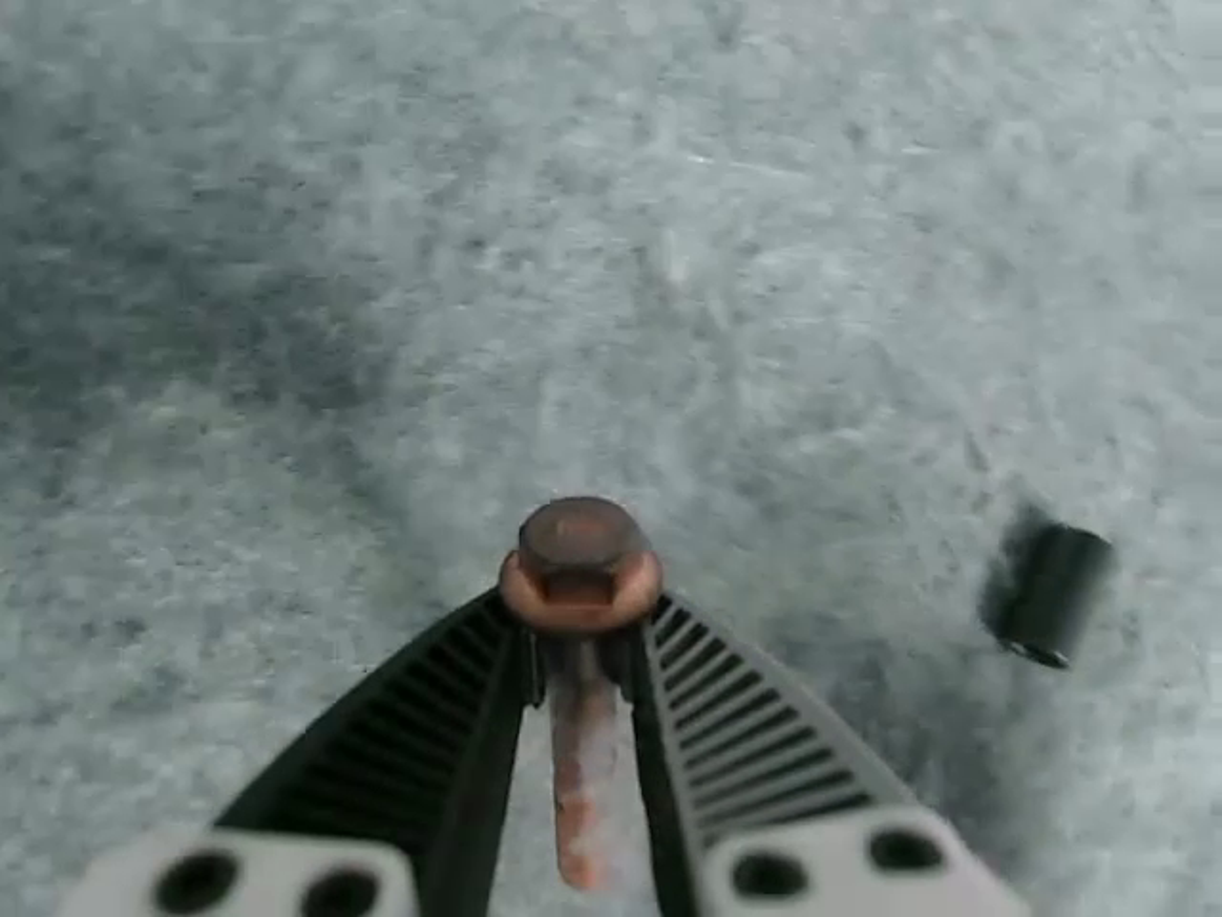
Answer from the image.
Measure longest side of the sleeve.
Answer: 3.6cm
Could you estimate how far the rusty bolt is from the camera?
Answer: 11.2cm
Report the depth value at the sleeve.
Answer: 21.9cm
